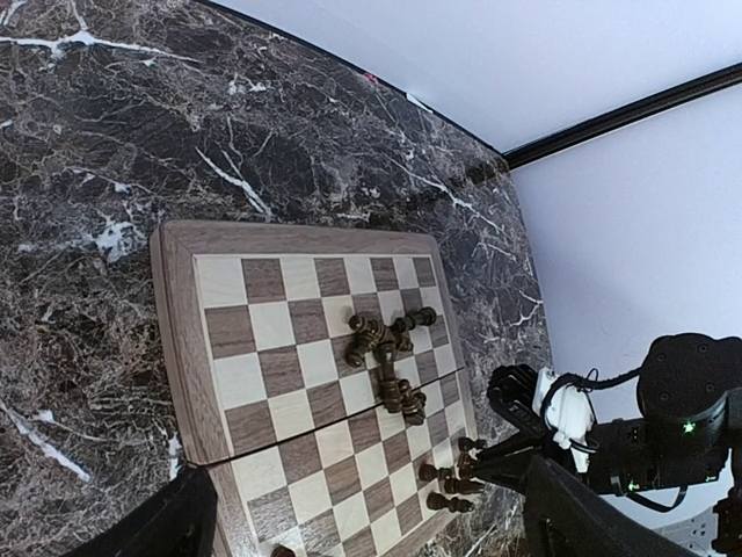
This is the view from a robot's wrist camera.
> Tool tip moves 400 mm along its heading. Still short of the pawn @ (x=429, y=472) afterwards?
No.
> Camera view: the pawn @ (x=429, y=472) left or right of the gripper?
From what I can see, right.
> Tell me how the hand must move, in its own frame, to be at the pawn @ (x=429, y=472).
Go 56 mm to the right, 195 mm down and 159 mm forward.
